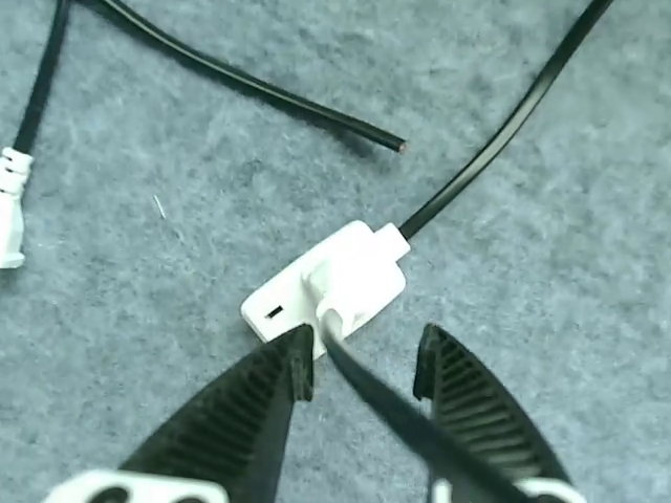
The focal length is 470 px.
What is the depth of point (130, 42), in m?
0.159
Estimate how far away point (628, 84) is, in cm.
15.9
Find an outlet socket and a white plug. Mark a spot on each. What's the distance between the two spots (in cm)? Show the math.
Outlet socket: pixel (279, 309), depth ≈ 15.3 cm
White plug: pixel (367, 279), depth ≈ 14.8 cm
Difference across the image ≈ 3.0 cm
Depth difference = 15.3 − 14.8 = 0.5 cm
Straight-line distance = √(difference across the image² + depth difference²) = √(3.0² + 0.5²) = 3.0 cm
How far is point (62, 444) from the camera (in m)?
0.178
